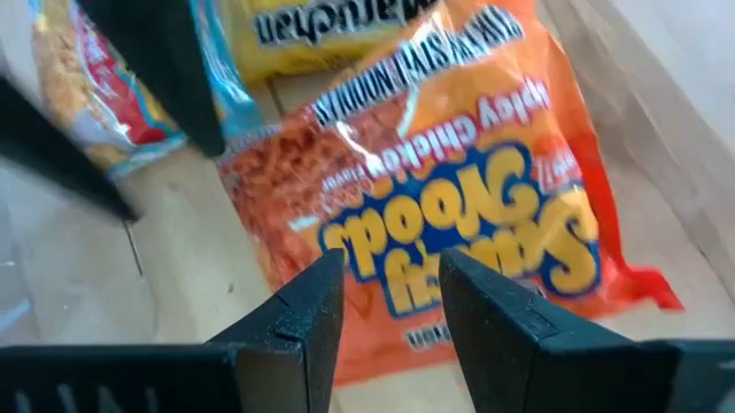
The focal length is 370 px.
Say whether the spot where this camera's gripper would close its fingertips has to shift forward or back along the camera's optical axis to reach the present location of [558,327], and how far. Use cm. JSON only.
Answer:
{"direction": "back", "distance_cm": 4.6}

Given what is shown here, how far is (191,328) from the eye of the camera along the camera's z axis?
0.670ft

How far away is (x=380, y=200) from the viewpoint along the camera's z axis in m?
0.126

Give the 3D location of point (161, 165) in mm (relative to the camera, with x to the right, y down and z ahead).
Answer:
(-116, -23, 212)

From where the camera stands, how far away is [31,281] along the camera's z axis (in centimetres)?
25.0

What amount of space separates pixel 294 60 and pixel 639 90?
5.37 inches

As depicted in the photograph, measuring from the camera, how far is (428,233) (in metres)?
0.124

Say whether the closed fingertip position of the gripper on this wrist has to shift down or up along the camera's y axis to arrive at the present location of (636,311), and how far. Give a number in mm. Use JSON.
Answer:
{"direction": "down", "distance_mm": 20}

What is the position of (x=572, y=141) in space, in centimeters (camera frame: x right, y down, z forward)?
(6.7, -2.1, 12.0)

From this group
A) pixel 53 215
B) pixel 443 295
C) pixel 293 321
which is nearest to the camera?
pixel 293 321

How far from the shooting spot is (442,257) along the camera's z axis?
104 mm

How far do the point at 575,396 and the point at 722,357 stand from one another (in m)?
0.021

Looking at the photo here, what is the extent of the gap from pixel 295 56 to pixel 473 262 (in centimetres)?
12.0

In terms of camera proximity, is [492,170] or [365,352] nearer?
[492,170]

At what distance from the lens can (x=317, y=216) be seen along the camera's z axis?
0.133 metres

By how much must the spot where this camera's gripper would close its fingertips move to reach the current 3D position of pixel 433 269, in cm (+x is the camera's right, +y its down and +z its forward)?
(1.3, 0.3, 1.6)

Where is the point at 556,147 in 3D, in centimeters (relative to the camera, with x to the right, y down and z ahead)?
(5.9, -1.8, 11.4)

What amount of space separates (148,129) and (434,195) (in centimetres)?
14.3

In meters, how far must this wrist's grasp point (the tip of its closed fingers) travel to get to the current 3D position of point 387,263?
0.020

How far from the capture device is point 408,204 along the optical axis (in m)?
0.124

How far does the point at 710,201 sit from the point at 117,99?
24.5 centimetres

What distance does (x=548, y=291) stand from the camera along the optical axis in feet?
0.388

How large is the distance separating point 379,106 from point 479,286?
0.069 metres

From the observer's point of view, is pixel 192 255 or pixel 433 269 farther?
pixel 192 255

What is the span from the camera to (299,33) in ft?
0.513

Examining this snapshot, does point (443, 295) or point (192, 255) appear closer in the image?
point (443, 295)

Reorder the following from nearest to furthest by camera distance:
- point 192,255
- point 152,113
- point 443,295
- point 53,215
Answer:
point 443,295 → point 152,113 → point 192,255 → point 53,215
